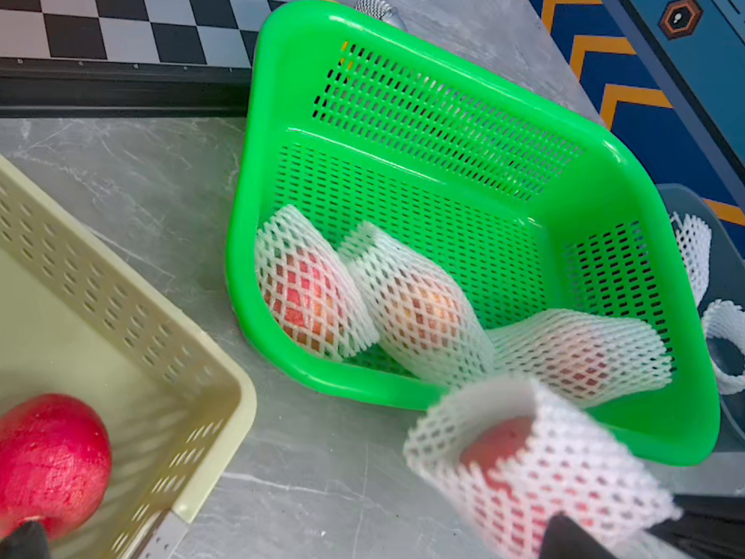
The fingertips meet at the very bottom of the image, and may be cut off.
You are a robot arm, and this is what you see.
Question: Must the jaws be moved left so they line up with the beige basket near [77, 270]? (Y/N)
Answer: Y.

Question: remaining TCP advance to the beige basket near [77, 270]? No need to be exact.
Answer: 7 in.

